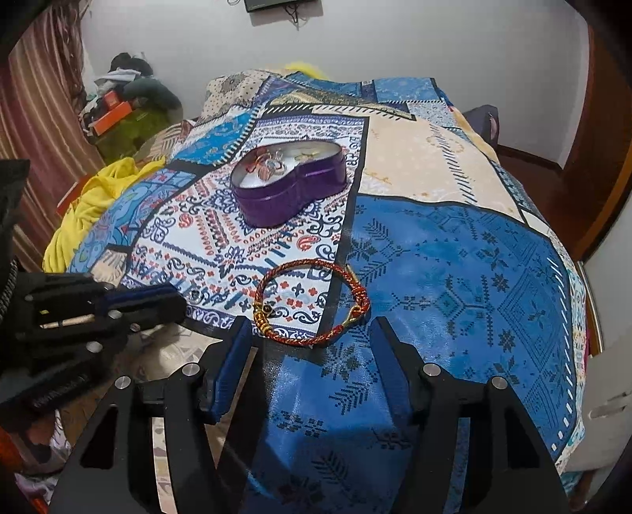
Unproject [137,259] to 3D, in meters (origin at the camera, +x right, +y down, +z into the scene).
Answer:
(-0.139, -0.002, 0.163)

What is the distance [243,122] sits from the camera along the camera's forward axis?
0.343m

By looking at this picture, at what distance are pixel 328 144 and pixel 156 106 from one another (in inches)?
71.45

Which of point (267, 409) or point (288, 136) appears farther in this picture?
point (288, 136)

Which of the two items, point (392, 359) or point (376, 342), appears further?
point (376, 342)

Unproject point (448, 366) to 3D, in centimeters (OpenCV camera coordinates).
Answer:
(6.9, 5.2, 9.8)

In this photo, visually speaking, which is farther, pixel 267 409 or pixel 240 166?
pixel 240 166

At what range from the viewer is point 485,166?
218mm

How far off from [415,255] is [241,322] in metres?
0.110

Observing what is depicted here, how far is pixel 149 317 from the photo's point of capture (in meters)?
0.111

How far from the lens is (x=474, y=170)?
0.208 m

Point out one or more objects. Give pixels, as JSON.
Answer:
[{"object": "ring", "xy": [195, 297]}]

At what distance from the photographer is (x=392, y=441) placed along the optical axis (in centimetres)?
8.6

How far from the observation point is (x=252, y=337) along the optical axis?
0.115 meters

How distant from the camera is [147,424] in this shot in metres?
0.056

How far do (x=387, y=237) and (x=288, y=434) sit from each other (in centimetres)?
13.3

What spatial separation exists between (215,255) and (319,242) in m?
0.077

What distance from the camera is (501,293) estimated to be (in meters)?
0.112
